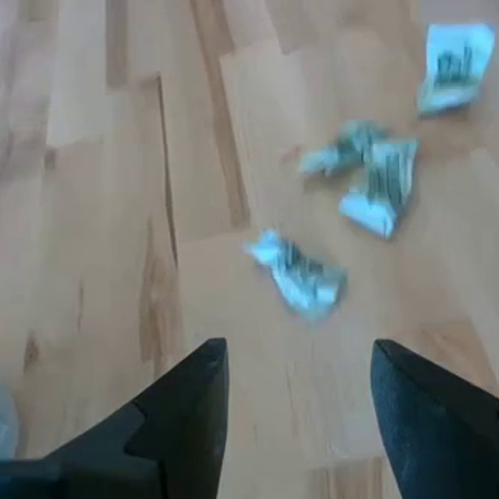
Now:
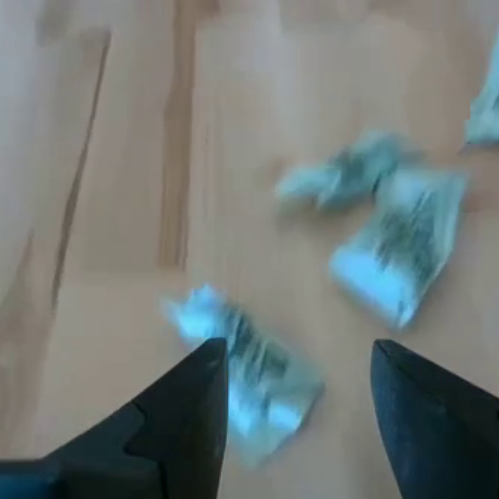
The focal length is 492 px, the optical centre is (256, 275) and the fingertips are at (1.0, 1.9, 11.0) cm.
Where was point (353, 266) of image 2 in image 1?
[353, 208]
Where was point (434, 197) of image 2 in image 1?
[398, 155]
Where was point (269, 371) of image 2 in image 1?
[314, 270]
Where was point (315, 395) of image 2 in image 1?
[341, 282]
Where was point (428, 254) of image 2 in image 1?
[398, 191]
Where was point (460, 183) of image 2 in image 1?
[414, 143]
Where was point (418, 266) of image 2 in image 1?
[392, 199]
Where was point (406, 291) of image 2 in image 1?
[386, 215]
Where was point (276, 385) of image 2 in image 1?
[319, 278]
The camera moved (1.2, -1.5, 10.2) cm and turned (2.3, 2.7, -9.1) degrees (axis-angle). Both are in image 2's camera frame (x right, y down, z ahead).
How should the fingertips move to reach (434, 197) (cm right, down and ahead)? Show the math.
In image 1: (398, 155)
Lens distortion: small
Corrected for the turn = (398, 155) rotated by (-2.3, -2.7, 9.1) degrees = (387, 199)
Parallax in x = 387 - 434 = -47 px
Pixels from centre = 387 - 256 = 131 px
Depth = (focal length * move right - pixels from centre * move ahead) / parallax = (492 * 1.2 - 131 * 10.2) / (-47) = (590.4 - 1336.2) / (-47) = -745.8 / (-47) = 15.9 cm
Right of the camera = (x - centre x) * depth / focal length = (434 - 256) * 15.9 / 492 = 5.8 cm
Down from the camera = (y - centre y) * depth / focal length = (197 - 275) * 15.9 / 492 = -2.5 cm
Offset = (right, down, depth) - fingertips = (5.8, -2.5, 15.9) - (1.0, 1.9, 11.0) = (4.8, -4.4, 4.9) cm
Between the fingers? no
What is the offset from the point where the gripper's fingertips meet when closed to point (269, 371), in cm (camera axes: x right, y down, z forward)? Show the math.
In image 1: (314, 270)
Lens distortion: small
Corrected for the turn = (314, 270) rotated by (-2.3, -2.7, 9.1) degrees = (289, 297)
Parallax in y = 297 - 371 = -74 px
Pixels from centre = 297 - 275 = 22 px
Depth = (focal length * move down - pixels from centre * move ahead) / parallax = (492 * (-1.5) - 22 * 10.2) / (-74) = (-738 - 224.4) / (-74) = -962.4 / (-74) = 13.0 cm
Right of the camera = (x - centre x) * depth / focal length = (269 - 256) * 13.0 / 492 = 0.3 cm
Down from the camera = (y - centre y) * depth / focal length = (371 - 275) * 13.0 / 492 = 2.5 cm
Offset = (right, down, depth) - fingertips = (0.3, 2.5, 13.0) - (1.0, 1.9, 11.0) = (-0.7, 0.6, 2.0) cm
Between the fingers? no
